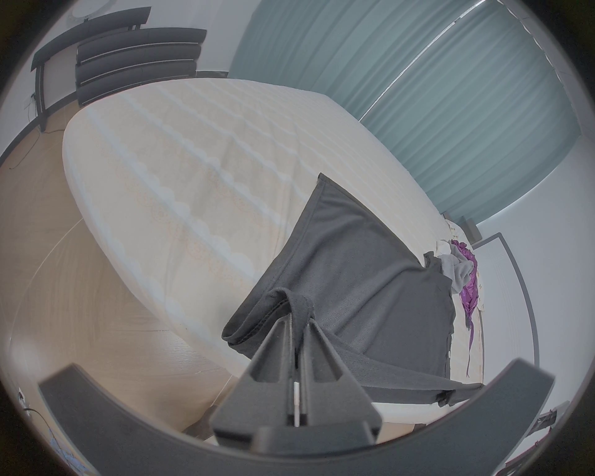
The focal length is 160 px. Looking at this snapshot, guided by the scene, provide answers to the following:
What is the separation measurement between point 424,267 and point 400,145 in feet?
4.41

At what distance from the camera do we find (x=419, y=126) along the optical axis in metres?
1.00

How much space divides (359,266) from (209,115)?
1.268 feet

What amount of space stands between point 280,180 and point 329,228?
0.10m

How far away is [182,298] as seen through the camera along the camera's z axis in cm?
11.3

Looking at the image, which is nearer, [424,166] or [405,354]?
[405,354]

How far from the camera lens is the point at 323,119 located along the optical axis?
53.9 cm

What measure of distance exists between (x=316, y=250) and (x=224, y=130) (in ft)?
0.84

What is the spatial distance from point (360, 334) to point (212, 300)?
0.18 metres

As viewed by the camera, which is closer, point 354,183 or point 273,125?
point 273,125

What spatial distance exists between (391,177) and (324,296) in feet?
2.23

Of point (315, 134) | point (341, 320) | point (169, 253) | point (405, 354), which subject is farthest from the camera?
point (315, 134)

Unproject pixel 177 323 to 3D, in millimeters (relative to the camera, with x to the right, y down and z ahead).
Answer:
(-107, 76, 112)

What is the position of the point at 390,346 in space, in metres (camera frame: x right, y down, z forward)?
(0.144, 0.169, 0.199)

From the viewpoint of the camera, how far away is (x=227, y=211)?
0.17m

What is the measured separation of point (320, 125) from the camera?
0.48m

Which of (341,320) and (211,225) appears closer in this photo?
(211,225)

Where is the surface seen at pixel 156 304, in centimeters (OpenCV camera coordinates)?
(-12.5, 5.9, 10.7)

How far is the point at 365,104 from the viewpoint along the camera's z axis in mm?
1092

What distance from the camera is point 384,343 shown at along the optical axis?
197mm

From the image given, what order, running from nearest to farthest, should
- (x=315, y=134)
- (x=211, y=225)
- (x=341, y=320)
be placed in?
(x=211, y=225) → (x=341, y=320) → (x=315, y=134)

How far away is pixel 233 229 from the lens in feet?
0.55

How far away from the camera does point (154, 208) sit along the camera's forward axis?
0.13 metres
